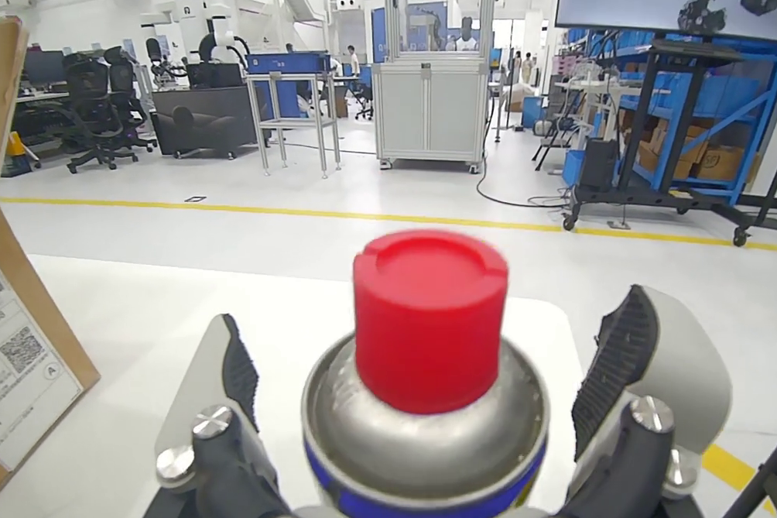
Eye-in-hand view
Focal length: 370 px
### What depth does the camera see the red cap at? [cm] Answer in JSON.
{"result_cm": 6.6}

### Check whether the width of the red cap is under 5 cm. Answer in JSON.
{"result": true}

